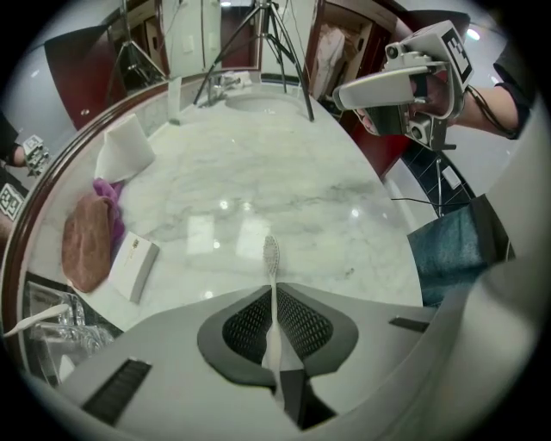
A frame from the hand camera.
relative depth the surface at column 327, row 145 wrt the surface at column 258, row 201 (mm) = 98
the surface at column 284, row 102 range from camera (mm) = 468
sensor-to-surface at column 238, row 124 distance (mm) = 301
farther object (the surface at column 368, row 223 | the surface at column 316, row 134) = surface at column 316, row 134
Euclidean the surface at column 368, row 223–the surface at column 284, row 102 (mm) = 619
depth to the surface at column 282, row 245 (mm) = 148
